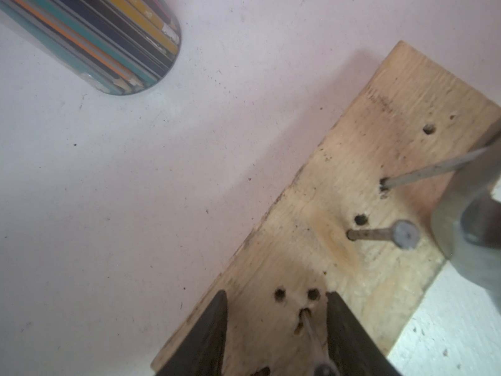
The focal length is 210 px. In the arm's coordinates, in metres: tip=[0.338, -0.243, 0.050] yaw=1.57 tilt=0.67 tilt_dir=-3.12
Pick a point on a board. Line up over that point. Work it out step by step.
Board: at (417, 116)
Where the gripper would land: (275, 300)
Gap right in the picture ≈ 0.077 m
Gap up in the picture ≈ 0.087 m
Picture right, in the arm's axes = (cos(yaw), sin(yaw)) = (cos(1.57), sin(1.57)) = (0.001, 1.000)
Picture up, in the arm's axes = (-sin(yaw), cos(yaw)) = (-1.000, 0.001)
Move = gap right × picture right + gap up × picture up = 0.077 × (0.001, 1.000) + 0.087 × (-1.000, 0.001) = (-0.087, 0.077) m
Goal = tip + move = (0.338, -0.243) + (-0.087, 0.077) = (0.251, -0.166) m
Length of the move = √((-0.087)² + 0.077²) = 0.116 m
Lined up to begin with (within 0.02 m)? 0.116 ≥ 0.02, so no
